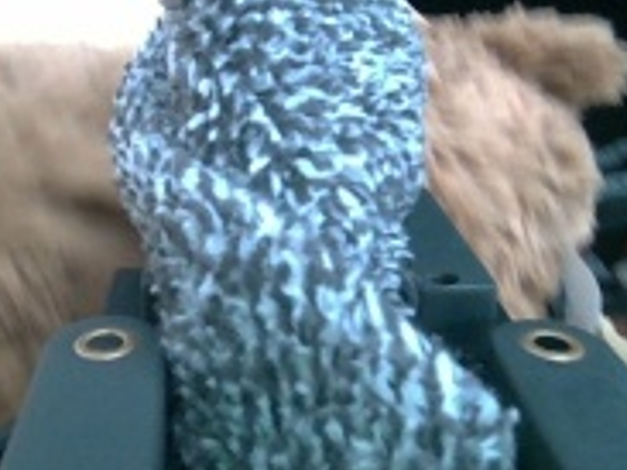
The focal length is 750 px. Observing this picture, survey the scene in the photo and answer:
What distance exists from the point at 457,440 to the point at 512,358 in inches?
0.58

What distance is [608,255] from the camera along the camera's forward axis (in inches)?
12.32

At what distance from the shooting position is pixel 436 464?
2.57 inches

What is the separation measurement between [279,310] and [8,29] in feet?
0.951

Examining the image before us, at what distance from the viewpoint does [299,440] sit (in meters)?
0.068

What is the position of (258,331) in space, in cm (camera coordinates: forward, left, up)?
(7.0, 0.5, -0.9)

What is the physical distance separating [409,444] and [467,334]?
2.1 centimetres

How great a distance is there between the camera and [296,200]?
7.7 cm

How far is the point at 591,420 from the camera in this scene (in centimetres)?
6.8

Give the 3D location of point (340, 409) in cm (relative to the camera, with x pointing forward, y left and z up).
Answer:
(6.7, -0.2, -1.6)

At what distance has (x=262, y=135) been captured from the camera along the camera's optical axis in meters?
0.080

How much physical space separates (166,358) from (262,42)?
0.036 metres

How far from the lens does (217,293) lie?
73mm

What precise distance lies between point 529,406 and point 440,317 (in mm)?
16

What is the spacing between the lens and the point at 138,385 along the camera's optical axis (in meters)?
0.070

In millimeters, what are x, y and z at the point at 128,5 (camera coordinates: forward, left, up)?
(371, 94, 117)

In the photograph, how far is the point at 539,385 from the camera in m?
0.073
